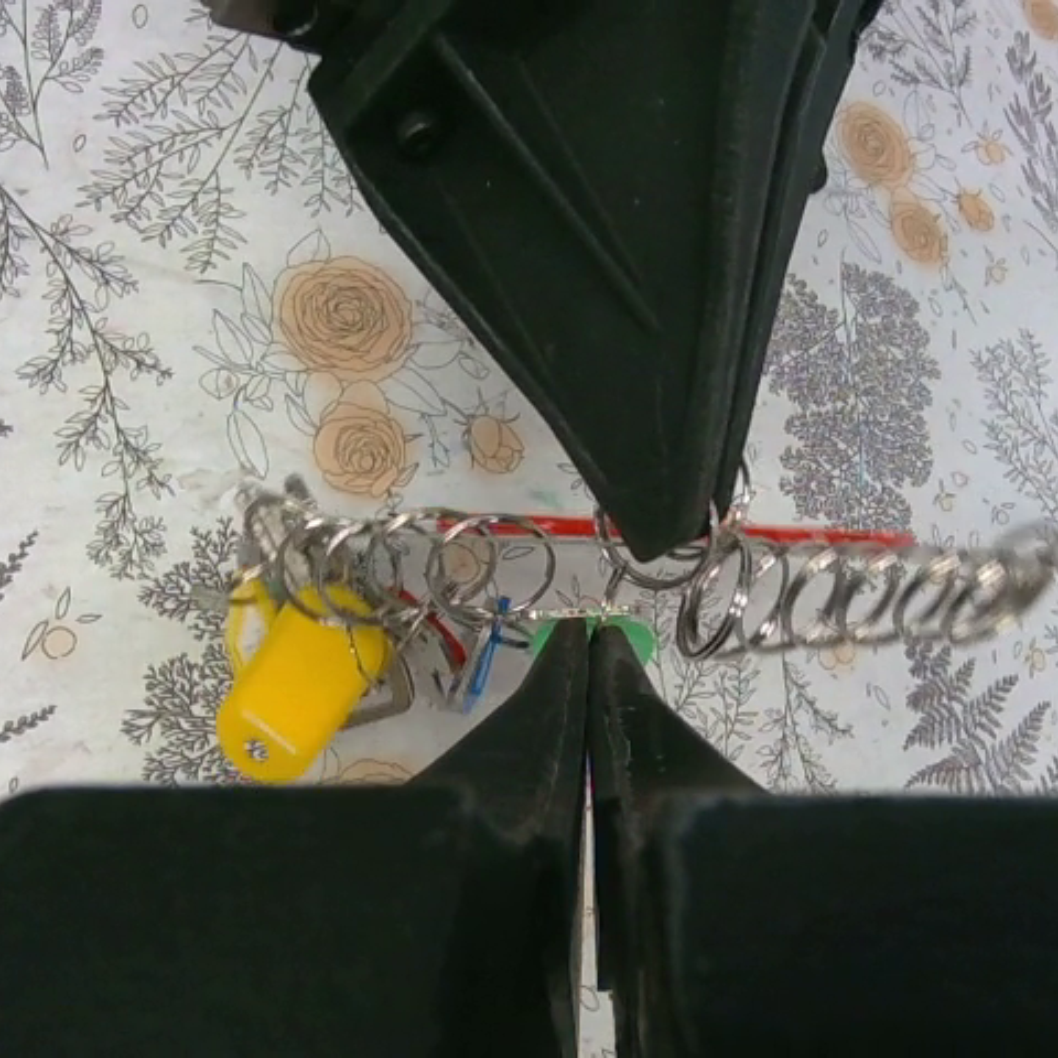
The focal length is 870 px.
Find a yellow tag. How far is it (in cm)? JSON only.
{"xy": [294, 693], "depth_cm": 19.8}
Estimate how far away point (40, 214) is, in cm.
22.6
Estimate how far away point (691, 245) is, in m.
0.11
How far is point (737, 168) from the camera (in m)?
0.11
